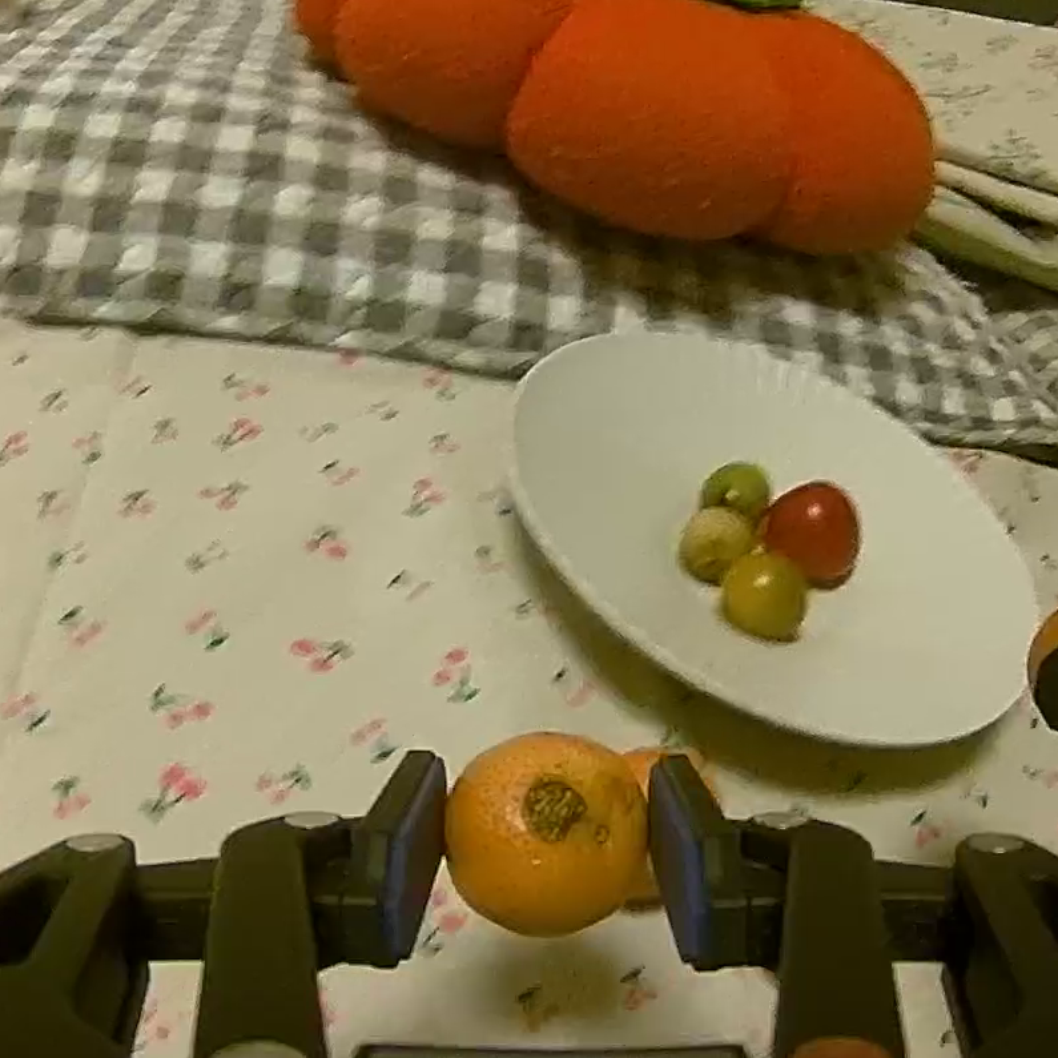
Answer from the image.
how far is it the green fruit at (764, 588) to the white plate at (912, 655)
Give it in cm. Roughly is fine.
6 cm

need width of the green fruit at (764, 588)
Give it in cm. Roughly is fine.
3 cm

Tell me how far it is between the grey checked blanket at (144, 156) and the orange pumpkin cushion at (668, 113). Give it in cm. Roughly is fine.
22 cm

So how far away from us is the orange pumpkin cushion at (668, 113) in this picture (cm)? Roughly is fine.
39 cm

